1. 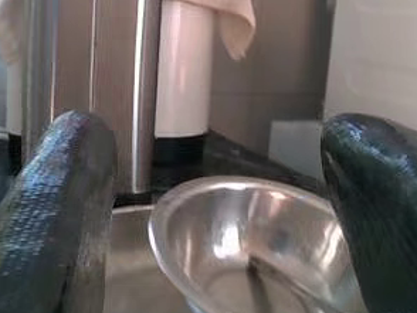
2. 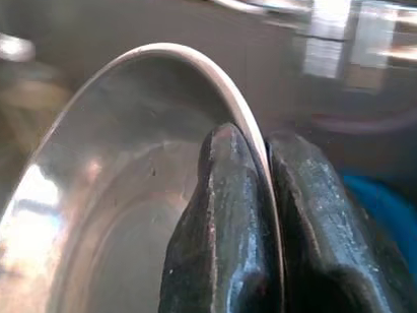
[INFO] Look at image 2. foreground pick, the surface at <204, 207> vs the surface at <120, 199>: The surface at <204, 207>
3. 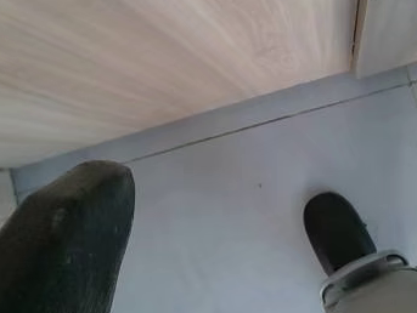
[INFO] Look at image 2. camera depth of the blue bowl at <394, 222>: 37.8 centimetres
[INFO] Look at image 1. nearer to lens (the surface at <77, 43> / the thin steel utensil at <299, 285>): The thin steel utensil at <299, 285>
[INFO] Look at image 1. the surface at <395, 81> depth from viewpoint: 57.7 centimetres
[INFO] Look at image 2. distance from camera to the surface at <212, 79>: 11.2 centimetres
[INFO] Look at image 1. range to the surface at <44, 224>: 6.4 centimetres
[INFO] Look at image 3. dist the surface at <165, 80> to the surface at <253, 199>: 26.9 centimetres
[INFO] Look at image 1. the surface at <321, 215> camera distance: 33.2 centimetres
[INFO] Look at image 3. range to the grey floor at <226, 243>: 67.0 centimetres
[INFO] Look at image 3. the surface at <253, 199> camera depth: 65.9 centimetres
